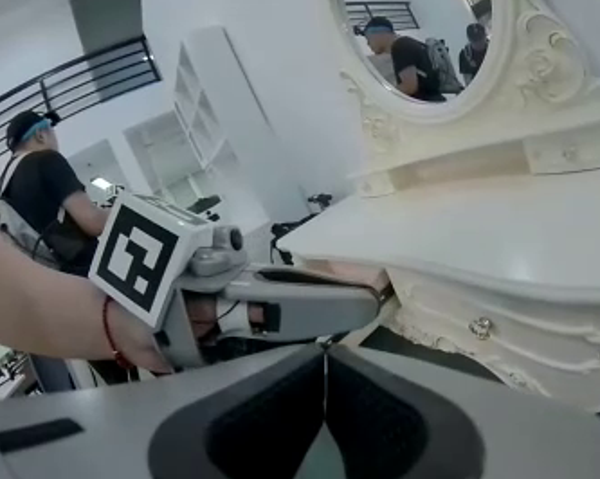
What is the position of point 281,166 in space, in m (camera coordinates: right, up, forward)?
(-0.105, 0.407, 1.497)

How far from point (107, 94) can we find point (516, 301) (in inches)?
174.96

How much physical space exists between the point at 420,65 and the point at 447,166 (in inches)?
11.46

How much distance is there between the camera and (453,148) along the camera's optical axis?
0.525 meters

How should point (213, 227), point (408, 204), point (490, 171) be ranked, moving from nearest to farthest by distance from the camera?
point (213, 227), point (490, 171), point (408, 204)

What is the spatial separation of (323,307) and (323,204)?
1138mm

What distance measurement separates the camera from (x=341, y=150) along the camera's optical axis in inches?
41.56

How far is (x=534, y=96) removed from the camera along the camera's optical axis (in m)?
0.383

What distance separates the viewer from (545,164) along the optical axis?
1.185 ft

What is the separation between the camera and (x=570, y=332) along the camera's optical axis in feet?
0.646

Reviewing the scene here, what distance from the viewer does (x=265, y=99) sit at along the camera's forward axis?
1356 mm

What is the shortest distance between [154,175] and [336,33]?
3.430 meters

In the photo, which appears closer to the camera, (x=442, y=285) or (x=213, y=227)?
(x=213, y=227)

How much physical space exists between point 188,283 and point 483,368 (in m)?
0.480

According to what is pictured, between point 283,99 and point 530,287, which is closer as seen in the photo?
point 530,287

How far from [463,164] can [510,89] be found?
0.650ft

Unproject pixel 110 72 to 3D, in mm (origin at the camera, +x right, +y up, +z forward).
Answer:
(-2639, 2182, 2987)

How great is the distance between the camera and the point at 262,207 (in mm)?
1501

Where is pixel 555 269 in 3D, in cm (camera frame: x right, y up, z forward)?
(26.2, -3.7, 21.2)

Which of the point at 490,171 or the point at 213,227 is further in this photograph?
the point at 490,171

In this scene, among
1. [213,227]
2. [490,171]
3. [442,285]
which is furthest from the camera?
[490,171]

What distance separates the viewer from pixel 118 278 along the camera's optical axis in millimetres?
161

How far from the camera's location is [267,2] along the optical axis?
914mm
